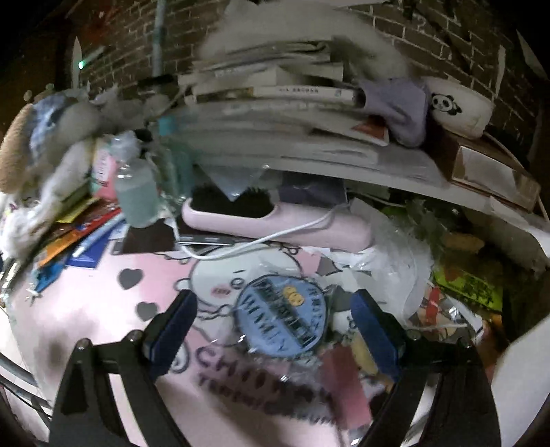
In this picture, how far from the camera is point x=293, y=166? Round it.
About 0.20m.
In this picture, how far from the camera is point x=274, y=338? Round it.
About 0.12m.
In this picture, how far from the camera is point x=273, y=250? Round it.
About 0.20m.
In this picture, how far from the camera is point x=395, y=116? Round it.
About 0.19m.
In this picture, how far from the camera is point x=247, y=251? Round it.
About 0.20m.
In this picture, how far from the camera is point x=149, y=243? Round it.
About 0.19m.
